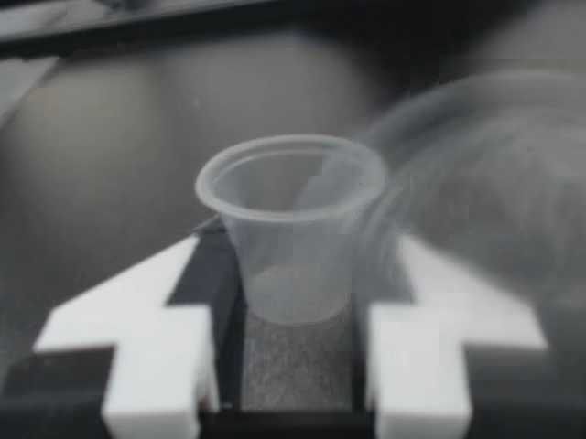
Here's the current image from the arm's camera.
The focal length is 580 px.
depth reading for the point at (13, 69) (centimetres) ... 55.1
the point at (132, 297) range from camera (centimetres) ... 7.5
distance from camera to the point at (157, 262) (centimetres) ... 8.6
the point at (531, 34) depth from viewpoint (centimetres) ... 39.8
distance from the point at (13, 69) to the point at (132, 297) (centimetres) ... 55.8
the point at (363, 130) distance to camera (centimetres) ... 33.3
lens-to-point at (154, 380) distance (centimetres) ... 6.1
